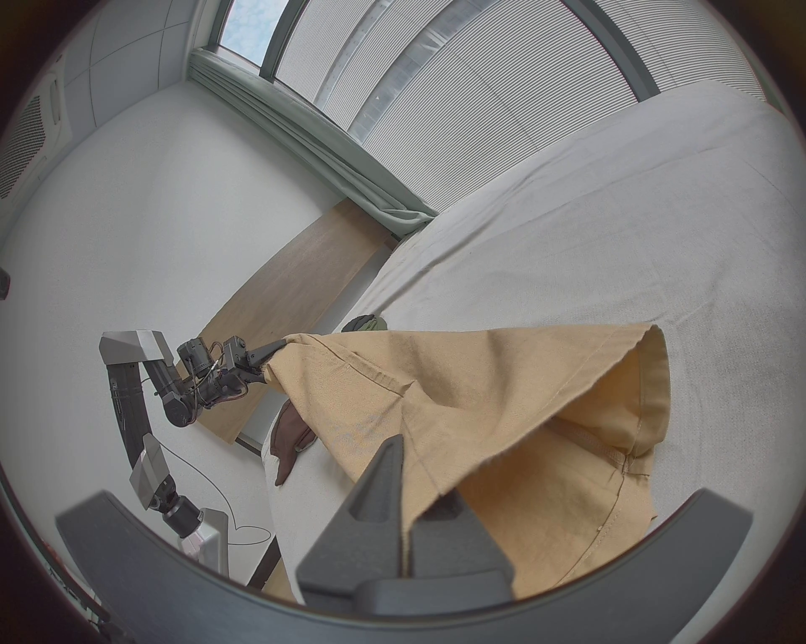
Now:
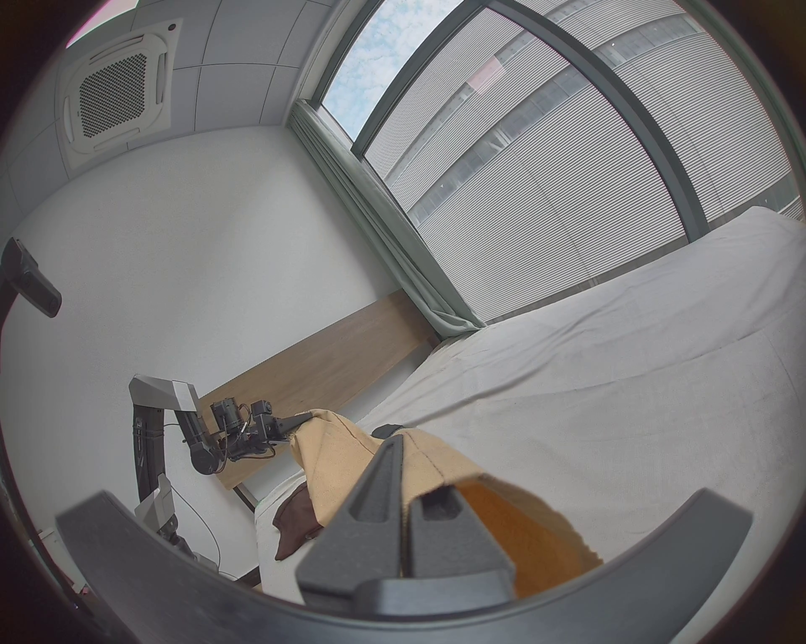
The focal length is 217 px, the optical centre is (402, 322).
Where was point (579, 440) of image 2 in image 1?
[540, 256]
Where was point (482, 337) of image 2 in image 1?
[437, 223]
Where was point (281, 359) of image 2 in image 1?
[239, 298]
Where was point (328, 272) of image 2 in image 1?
[264, 201]
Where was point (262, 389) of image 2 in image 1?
[231, 331]
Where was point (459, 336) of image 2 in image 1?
[415, 230]
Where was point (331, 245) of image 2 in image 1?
[262, 174]
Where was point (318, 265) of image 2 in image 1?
[252, 197]
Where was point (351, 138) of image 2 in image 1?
[258, 64]
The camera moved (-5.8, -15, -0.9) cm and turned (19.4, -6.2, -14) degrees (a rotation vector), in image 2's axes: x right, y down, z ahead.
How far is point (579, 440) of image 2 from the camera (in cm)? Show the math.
Match in image 1: (540, 256)
Lens distortion: too large to triangulate
Depth by eye ≈ 28.1 cm
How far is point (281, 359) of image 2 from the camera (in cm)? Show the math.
Match in image 1: (239, 298)
Lens distortion: too large to triangulate
Depth by eye ≈ 94.8 cm
